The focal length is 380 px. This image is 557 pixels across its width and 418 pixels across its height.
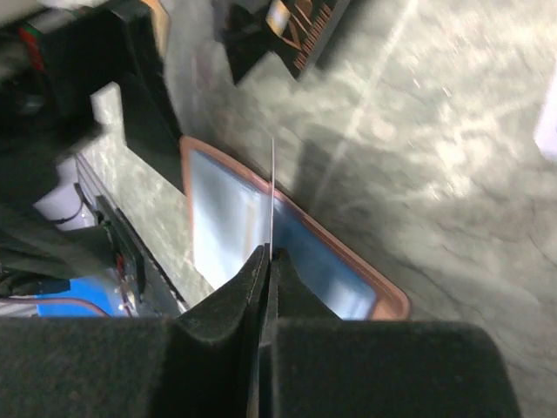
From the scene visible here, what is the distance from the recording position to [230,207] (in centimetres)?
20.9

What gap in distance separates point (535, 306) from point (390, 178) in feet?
0.18

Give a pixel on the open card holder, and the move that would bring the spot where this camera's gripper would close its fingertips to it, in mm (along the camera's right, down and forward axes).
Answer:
(216, 222), offset (-35, -10, 79)

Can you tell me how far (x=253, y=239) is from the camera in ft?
0.66

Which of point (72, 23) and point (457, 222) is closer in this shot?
point (457, 222)

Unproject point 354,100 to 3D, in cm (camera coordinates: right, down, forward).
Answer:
(2.7, -3.9, 13.4)

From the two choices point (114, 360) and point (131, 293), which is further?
point (131, 293)

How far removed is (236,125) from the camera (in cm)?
20.6

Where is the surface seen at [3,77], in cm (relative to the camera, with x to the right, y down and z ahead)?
(-12.3, -5.9, 16.9)

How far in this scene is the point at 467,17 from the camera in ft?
0.32

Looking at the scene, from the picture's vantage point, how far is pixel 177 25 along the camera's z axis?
24.2cm

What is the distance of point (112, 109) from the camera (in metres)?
0.43

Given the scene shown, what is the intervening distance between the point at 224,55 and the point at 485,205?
15.4cm

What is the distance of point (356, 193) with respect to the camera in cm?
14.2

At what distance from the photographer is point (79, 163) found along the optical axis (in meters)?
0.71

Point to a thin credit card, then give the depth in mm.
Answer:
(272, 209), 182 mm

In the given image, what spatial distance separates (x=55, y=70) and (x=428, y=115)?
0.17 metres

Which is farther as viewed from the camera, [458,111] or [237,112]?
[237,112]

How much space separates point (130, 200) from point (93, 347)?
1.464 feet
